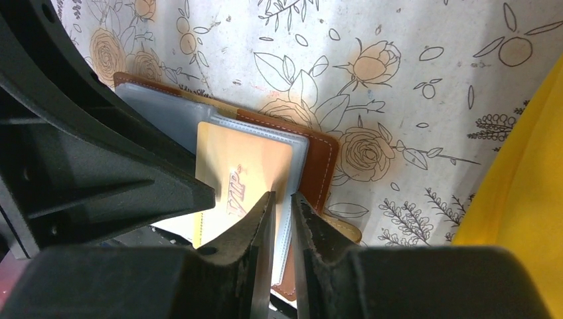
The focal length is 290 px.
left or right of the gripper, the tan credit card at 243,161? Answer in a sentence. In the photo, the tan credit card at 243,161 is found to the left of the gripper.
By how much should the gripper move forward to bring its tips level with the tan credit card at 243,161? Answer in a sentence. In the gripper's forward direction, the gap from the tips to the tan credit card at 243,161 measures 1.7 centimetres.
